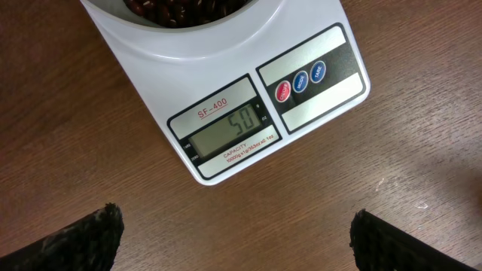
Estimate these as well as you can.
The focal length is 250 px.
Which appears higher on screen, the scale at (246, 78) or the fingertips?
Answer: The scale at (246, 78).
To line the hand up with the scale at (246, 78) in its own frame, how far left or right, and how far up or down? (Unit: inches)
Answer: right: 0.2; up: 1.3
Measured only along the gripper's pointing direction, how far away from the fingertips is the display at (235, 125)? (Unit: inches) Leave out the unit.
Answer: 3.7
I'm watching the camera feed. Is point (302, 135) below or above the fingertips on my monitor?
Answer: Above.
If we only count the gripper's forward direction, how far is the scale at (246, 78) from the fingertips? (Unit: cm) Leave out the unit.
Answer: 10.2
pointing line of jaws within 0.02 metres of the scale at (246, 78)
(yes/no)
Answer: No.
